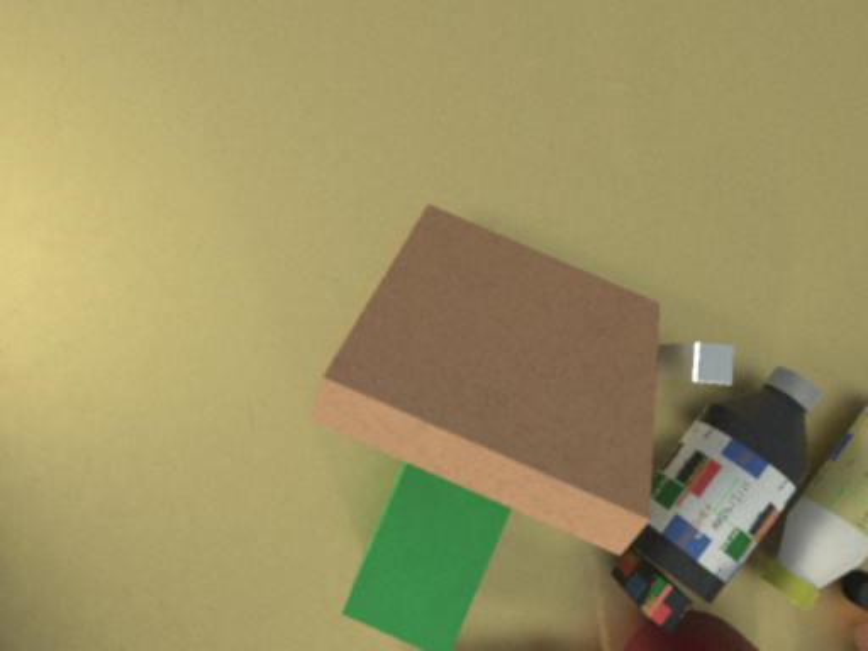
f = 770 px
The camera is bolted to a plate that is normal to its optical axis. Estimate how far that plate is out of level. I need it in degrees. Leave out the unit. 2
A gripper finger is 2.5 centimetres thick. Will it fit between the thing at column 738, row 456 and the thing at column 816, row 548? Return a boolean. false
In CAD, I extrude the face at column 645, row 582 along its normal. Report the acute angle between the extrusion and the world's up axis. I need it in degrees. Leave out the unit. 89
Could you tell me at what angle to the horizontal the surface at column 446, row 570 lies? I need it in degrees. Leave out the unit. 0
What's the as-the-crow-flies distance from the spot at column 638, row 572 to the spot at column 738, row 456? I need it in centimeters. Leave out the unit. 8.9
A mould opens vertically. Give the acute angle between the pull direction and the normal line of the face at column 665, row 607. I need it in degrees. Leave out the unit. 0
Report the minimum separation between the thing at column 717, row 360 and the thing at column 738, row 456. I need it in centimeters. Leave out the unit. 1.2
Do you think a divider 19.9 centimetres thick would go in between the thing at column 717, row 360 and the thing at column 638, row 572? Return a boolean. false
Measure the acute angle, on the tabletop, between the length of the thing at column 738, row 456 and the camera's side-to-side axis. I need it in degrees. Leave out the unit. 53
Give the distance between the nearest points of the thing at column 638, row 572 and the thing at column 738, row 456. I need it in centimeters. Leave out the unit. 0.4
